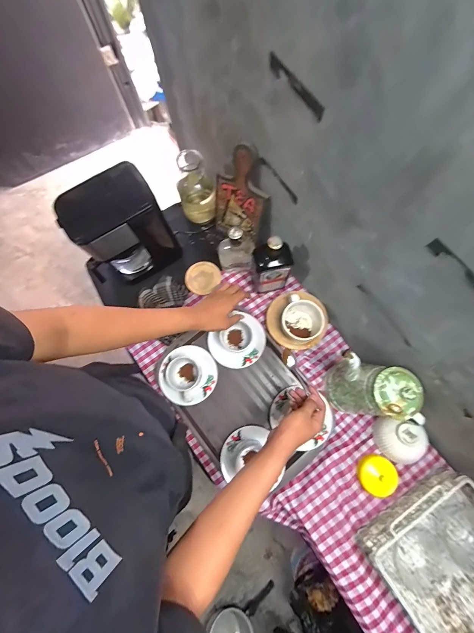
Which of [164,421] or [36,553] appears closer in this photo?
[36,553]

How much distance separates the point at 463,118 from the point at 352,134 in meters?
0.132

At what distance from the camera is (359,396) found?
0.560 meters

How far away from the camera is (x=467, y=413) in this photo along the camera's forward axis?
1.542 ft

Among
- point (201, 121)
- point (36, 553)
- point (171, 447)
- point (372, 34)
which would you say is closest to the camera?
point (36, 553)

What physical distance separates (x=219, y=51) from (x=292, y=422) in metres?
0.682

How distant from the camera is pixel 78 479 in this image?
0.743 feet

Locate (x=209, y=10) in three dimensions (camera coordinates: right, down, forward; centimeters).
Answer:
(-4.3, -49.1, 43.8)

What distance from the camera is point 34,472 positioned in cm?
19.5

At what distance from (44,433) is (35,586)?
0.094 meters

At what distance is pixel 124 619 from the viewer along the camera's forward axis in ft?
0.666

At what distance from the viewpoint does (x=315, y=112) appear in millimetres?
382

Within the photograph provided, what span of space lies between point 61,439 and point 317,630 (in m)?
1.408

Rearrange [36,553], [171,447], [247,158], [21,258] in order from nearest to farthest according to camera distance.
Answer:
[36,553] → [171,447] → [247,158] → [21,258]

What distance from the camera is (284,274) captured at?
0.659 m

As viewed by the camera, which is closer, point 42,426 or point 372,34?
point 42,426

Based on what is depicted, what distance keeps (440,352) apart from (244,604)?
1.408 metres

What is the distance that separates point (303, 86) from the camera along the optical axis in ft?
1.243

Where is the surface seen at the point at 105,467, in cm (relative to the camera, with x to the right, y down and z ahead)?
(-13.0, 14.8, 26.8)

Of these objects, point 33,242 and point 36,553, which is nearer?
point 36,553

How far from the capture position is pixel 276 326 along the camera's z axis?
2.407ft

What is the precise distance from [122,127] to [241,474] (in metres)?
2.260

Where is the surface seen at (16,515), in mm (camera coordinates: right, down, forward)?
(-140, 126, 173)
